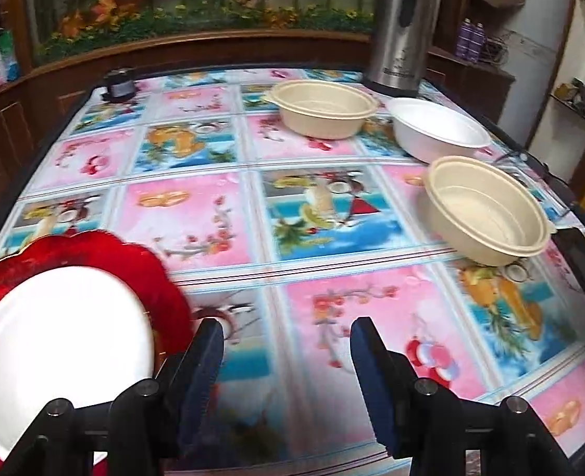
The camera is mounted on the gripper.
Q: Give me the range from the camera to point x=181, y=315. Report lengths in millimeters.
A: around 165 millimeters
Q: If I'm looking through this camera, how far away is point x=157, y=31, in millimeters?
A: around 1027 millimeters
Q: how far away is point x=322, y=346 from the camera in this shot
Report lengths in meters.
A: around 0.204 meters
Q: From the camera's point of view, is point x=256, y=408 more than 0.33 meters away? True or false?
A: false
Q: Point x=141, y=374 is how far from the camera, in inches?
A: around 5.2 inches
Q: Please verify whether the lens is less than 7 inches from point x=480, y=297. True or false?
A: false
